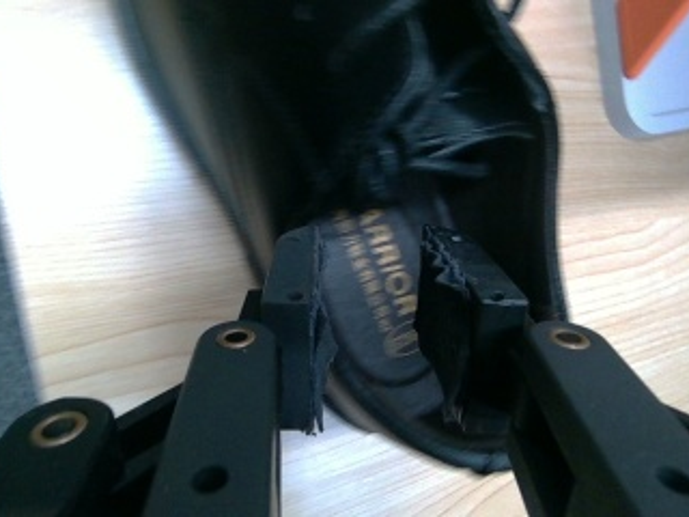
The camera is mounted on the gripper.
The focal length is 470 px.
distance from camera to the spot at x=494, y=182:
0.139 m
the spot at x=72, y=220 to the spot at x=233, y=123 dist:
0.082 m
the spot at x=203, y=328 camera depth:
0.192 m
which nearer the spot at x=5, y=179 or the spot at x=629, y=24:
the spot at x=5, y=179
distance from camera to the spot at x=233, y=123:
0.144 m
